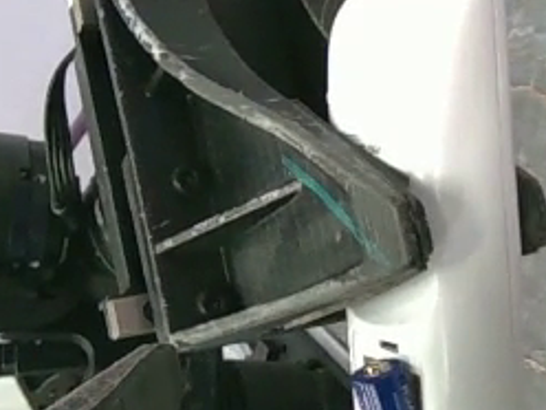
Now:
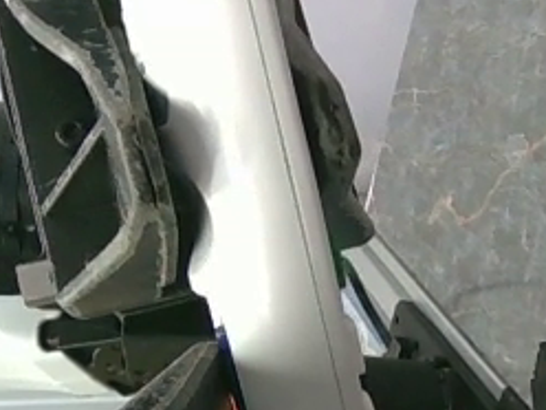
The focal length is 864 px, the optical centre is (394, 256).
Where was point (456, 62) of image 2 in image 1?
hidden
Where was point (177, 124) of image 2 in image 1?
moved
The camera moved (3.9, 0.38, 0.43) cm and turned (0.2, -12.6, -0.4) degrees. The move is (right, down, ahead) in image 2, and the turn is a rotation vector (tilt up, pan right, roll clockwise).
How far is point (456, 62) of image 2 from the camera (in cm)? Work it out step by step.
In image 1: hidden, so can't triangulate
Estimated depth ≈ 59.4 cm
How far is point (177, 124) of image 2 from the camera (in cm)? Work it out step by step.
In image 1: it moved, so can't triangulate
Estimated depth ≈ 12.9 cm
